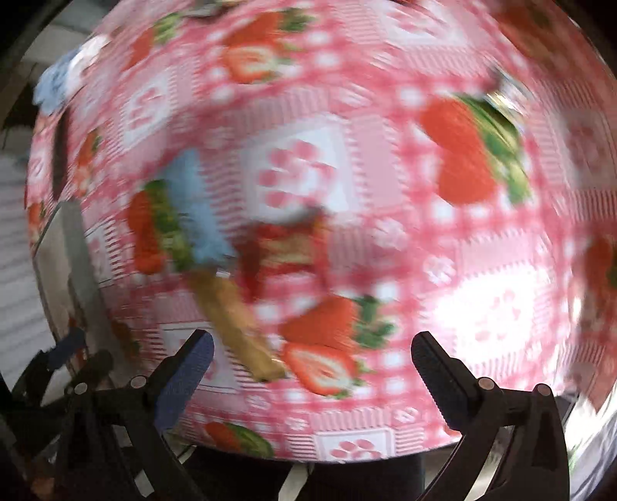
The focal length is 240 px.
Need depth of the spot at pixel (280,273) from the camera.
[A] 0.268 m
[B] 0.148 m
B
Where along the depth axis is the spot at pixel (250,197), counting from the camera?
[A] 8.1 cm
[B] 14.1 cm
B
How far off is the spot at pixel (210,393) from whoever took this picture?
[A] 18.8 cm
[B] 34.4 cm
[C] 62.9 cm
A
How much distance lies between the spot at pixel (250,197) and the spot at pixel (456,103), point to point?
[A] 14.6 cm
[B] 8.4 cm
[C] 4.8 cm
A
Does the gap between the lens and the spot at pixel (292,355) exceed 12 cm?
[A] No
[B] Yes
B
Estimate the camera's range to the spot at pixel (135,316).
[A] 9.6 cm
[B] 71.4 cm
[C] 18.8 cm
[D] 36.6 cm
C
